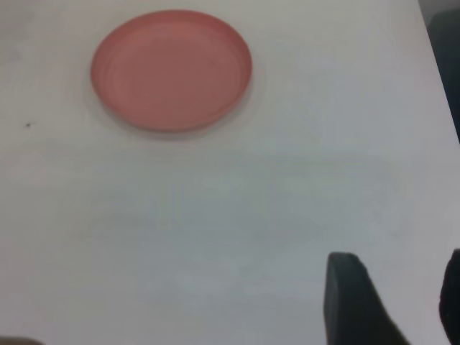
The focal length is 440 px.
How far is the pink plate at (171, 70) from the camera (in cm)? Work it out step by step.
Actual size ≈ 20.3 cm
Edge pixels: (91, 70), (251, 70)
Size in the image = 251 - 91 = 160 px
Distance = focal length * actual size / size in the image = 440 * 20.3 / 160 = 55.8 cm
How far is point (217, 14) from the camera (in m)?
0.630
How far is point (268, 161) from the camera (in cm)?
50.4
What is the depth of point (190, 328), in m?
0.411
